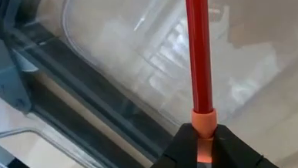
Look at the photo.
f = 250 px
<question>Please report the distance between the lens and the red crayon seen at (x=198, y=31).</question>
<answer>8.7 centimeters</answer>
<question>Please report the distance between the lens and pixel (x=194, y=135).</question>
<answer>9.0 centimeters</answer>
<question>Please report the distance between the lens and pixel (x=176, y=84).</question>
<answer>18.8 centimeters</answer>
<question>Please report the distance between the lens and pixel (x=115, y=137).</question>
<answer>23.0 centimeters</answer>
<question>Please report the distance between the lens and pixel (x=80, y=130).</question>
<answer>23.6 centimeters</answer>
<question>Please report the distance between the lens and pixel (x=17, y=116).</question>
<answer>28.3 centimeters</answer>
